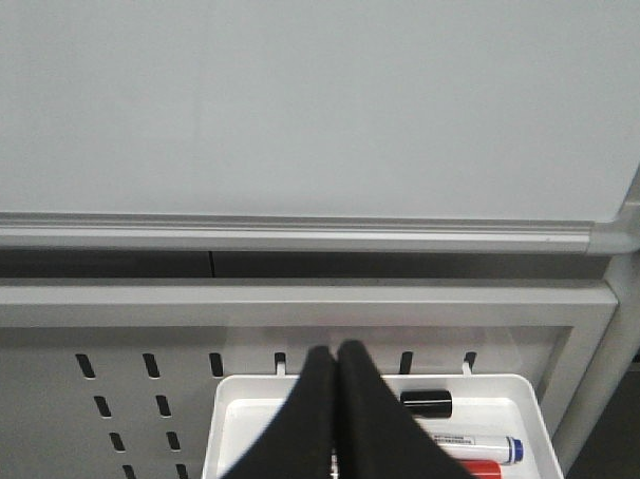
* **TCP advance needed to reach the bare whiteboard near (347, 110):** 0.128m
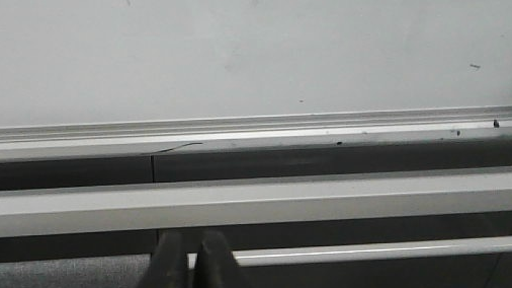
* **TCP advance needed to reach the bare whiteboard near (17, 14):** 0.124m
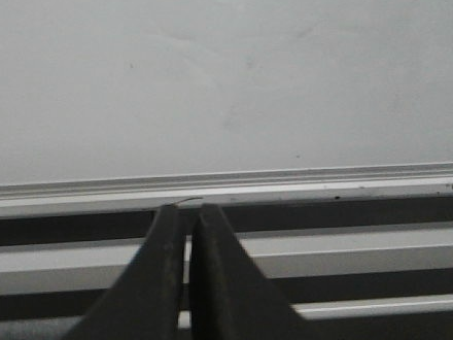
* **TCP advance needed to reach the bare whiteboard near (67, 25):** 0.123m
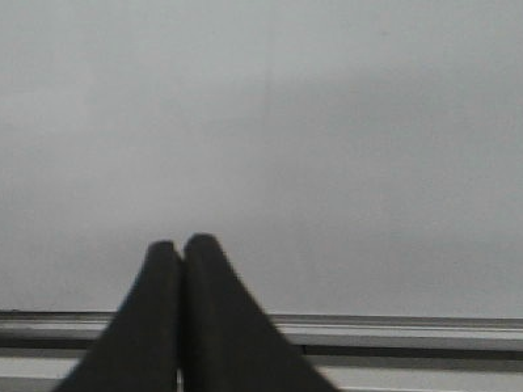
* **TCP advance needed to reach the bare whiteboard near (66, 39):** 0.146m
